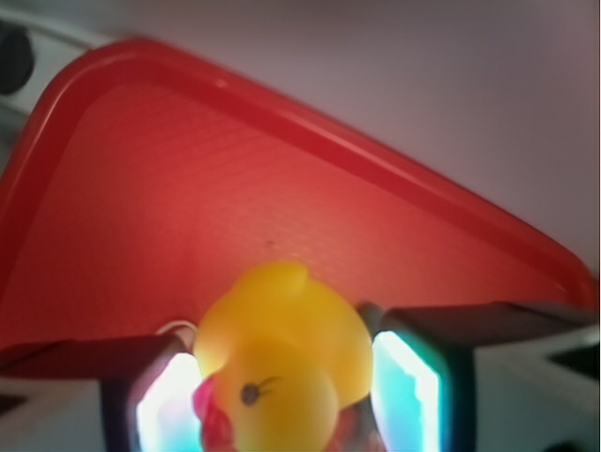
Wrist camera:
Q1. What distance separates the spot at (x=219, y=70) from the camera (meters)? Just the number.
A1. 0.178

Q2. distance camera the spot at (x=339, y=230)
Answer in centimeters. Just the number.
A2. 20.5

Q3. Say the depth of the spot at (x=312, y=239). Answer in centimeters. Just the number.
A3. 20.1

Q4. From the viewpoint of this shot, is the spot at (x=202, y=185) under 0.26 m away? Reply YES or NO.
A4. YES

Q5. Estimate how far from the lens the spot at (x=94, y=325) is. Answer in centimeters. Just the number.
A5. 17.2

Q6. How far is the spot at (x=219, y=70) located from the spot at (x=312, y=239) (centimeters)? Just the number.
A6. 11.7

